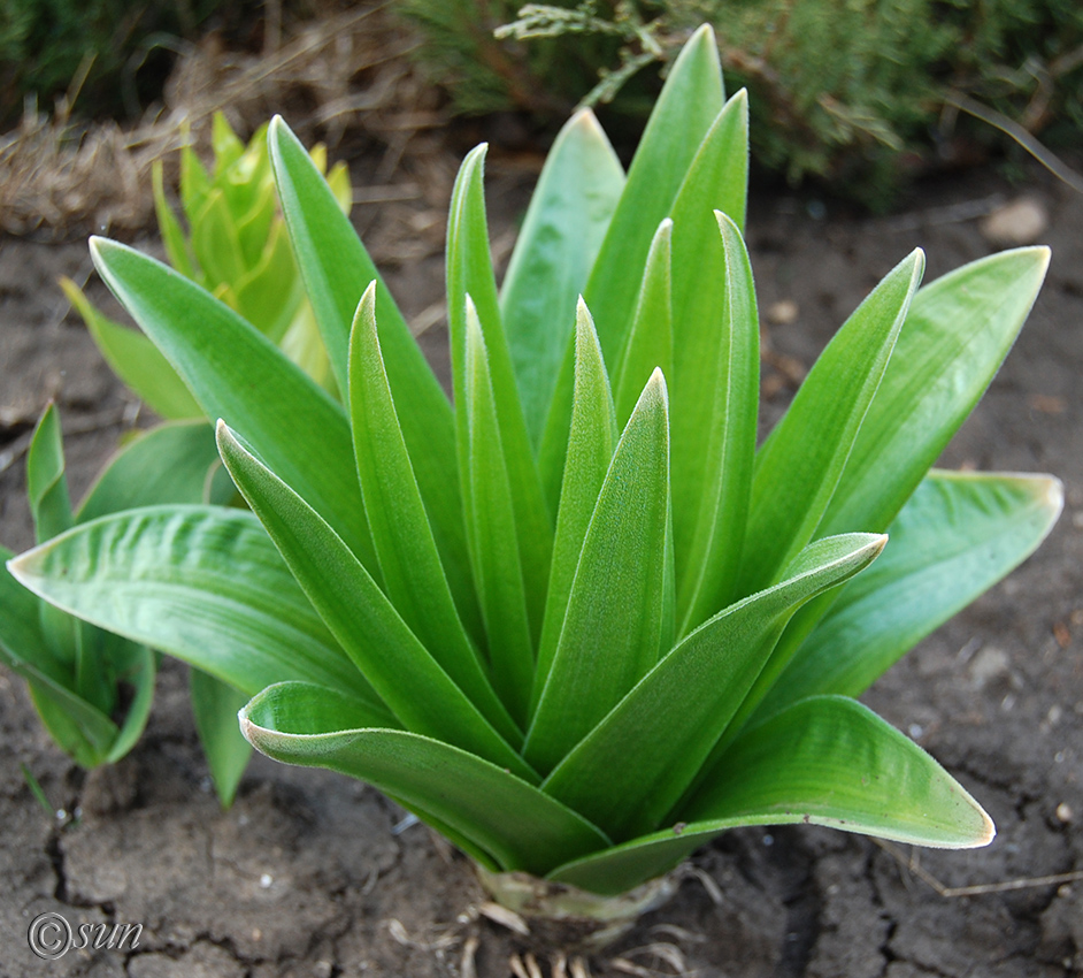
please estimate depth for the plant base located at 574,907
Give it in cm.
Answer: 48.3 cm
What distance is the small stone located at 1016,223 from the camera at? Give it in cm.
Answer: 76.8 cm
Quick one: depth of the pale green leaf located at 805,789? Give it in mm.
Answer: 414 mm
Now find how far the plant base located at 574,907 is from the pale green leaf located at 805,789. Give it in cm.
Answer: 10.4 cm
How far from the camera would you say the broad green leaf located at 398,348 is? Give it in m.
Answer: 0.458 m
